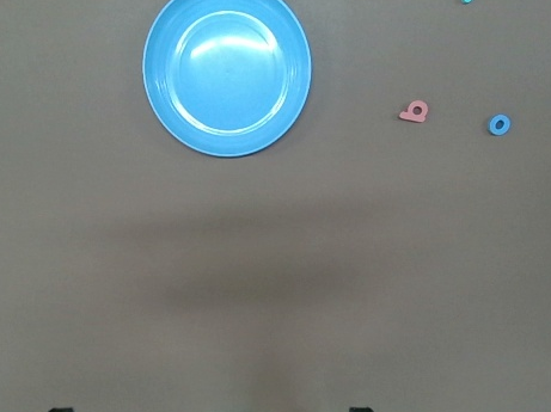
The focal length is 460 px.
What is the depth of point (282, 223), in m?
0.620
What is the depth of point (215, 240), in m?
0.627
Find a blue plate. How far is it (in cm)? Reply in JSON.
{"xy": [228, 68], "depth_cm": 55.7}
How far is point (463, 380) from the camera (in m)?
0.689
